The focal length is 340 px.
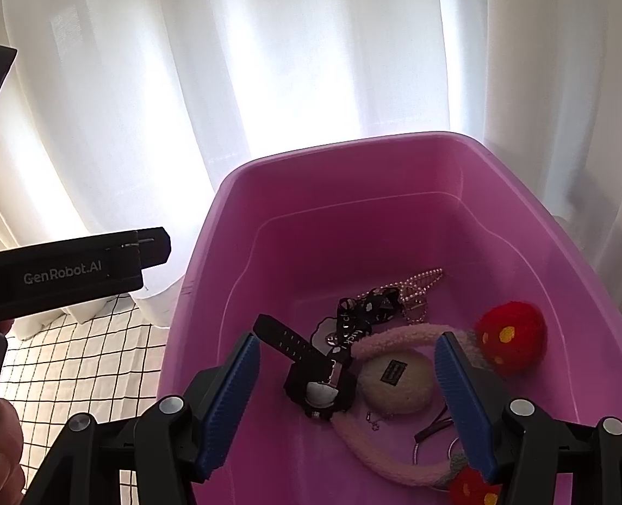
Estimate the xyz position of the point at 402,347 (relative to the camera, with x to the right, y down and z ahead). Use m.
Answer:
(0.083, 0.088, 0.293)

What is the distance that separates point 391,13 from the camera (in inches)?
9.34

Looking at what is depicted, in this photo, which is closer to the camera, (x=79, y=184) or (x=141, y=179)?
(x=79, y=184)

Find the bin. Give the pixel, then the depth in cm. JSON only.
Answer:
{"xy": [346, 228], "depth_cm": 36.5}

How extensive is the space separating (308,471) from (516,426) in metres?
0.270

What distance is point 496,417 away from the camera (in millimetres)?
67

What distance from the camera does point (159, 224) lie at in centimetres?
36.0

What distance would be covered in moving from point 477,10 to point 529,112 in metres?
0.128

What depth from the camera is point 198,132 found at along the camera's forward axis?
0.298 metres

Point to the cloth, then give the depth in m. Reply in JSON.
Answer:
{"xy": [74, 353], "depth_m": 0.436}

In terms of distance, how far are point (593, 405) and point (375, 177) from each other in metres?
0.279

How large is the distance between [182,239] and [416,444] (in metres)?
0.349

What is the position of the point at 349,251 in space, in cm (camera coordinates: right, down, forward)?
(4.4, -0.1, 38.4)

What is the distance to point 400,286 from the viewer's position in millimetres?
371

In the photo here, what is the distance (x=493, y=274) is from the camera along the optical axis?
0.270 meters

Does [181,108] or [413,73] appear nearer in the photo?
[413,73]

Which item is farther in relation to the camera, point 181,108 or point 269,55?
point 181,108

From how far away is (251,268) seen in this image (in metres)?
0.316

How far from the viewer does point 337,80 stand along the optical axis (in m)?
0.317
